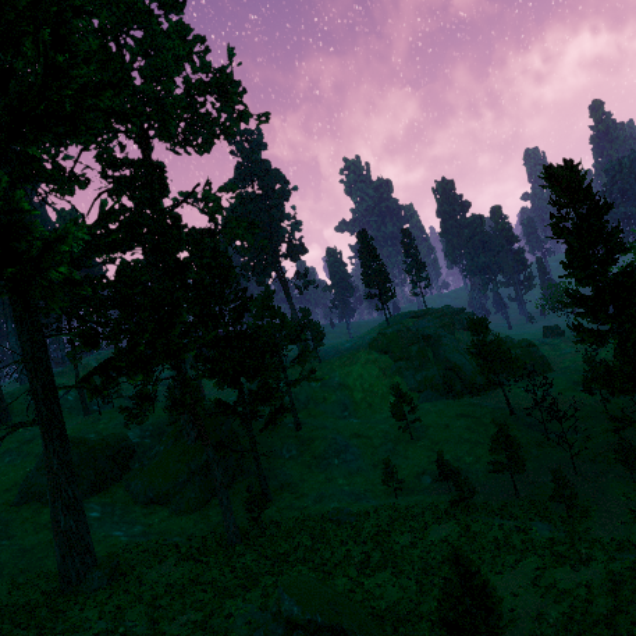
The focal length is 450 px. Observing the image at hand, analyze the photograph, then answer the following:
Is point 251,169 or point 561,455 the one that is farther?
point 251,169

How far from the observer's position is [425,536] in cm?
3027

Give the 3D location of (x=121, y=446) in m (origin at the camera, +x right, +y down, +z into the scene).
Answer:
(-18.60, 12.25, 46.24)

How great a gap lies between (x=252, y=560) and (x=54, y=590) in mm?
11772

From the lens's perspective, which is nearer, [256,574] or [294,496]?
[256,574]

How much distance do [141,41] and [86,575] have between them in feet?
136

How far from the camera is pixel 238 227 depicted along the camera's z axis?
48.9 m

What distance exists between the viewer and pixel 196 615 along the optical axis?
22376 mm

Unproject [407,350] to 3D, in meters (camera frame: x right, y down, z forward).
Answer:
(12.57, 4.32, 60.57)

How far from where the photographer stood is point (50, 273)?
77.2ft

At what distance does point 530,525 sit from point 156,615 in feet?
75.5

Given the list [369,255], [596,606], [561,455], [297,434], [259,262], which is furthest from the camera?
[259,262]

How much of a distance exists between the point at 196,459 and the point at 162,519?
5.22m

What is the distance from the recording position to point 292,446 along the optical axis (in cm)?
4825

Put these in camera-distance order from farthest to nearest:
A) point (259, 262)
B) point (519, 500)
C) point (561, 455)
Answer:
point (259, 262), point (561, 455), point (519, 500)

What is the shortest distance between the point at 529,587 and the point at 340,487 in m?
19.2

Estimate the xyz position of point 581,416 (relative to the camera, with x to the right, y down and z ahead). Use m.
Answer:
(27.63, 10.31, 44.41)

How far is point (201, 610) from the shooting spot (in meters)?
22.6

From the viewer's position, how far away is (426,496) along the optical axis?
38128 mm

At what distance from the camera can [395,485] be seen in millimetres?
41010

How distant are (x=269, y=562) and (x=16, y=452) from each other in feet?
110

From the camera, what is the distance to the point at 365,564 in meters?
28.4

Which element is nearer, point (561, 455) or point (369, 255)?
point (561, 455)
